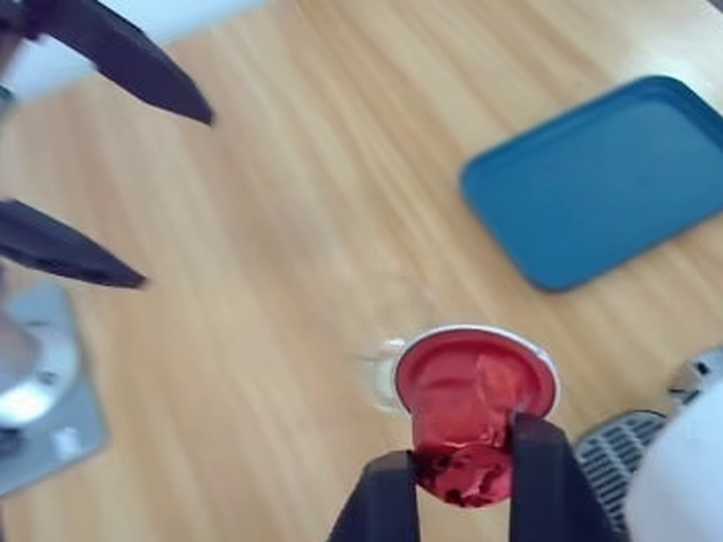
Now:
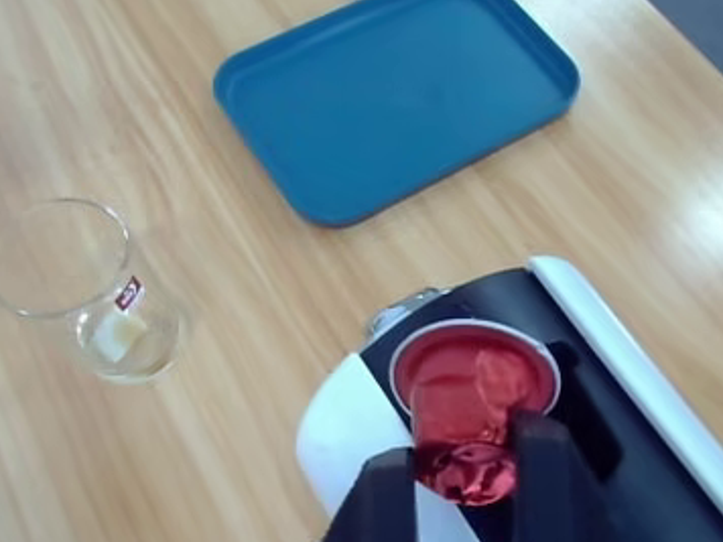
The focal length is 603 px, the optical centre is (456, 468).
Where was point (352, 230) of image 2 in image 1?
[572, 294]
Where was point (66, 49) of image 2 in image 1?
[336, 155]
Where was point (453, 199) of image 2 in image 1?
[657, 267]
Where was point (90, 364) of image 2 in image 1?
[369, 399]
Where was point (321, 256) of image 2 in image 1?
[548, 316]
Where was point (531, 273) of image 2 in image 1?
out of view
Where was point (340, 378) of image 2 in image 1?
[716, 393]
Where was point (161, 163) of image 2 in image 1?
[416, 243]
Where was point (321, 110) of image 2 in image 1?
[543, 198]
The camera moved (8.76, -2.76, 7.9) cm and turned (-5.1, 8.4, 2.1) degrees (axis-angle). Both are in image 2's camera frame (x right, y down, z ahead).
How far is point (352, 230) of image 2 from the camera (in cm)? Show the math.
Match in image 1: (572, 294)
Lens distortion: small
Without the rotation = (572, 294) rotated by (5.1, -8.4, -2.1) degrees = (477, 235)
Disparity in x = 477 - 352 = 125 px
Pixels from centre = 477 - 456 = 21 px
Depth = (focal length * move right - pixels from centre * move ahead) / disparity = (603 * 8.76 - 21 * 7.9) / 125 = (5282.28 - 165.9) / 125 = 5116.38 / 125 = 40.9 cm
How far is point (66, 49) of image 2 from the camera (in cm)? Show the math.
Match in image 1: (336, 155)
Lens distortion: too large to triangulate
Depth by eye: about 45.1 cm
